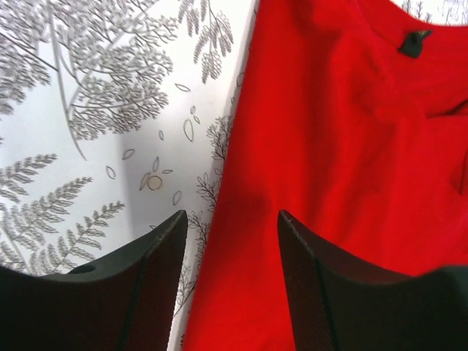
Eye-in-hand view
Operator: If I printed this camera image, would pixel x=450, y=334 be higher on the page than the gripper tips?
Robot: no
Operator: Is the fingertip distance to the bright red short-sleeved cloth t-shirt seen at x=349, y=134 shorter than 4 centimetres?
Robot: no
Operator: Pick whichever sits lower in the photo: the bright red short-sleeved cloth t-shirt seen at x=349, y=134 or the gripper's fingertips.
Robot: the gripper's fingertips
